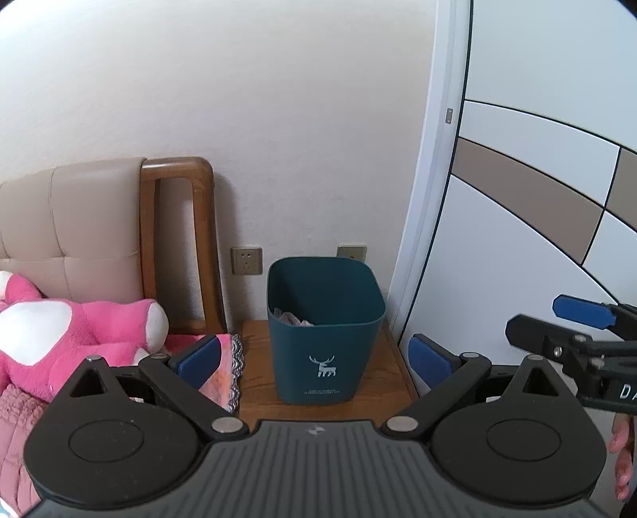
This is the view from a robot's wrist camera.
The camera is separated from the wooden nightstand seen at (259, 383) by 0.661 metres.
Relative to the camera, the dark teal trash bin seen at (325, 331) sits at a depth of 0.466 metres.
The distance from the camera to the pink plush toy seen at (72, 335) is 0.444 metres.
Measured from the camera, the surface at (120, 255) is 0.559 metres away.
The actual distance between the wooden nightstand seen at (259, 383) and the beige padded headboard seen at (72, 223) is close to 0.577 metres.
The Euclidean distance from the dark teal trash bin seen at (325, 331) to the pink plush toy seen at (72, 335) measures 0.514 metres.
